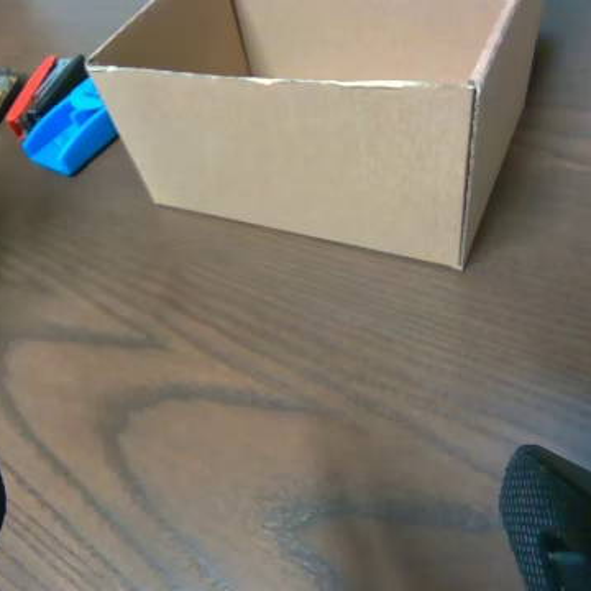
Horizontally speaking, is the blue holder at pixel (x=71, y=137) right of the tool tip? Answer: no
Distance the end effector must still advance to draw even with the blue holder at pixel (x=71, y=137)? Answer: Something like 32.6 centimeters.
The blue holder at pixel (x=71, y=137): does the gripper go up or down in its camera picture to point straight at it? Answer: Head up to aim at the blue holder at pixel (x=71, y=137).
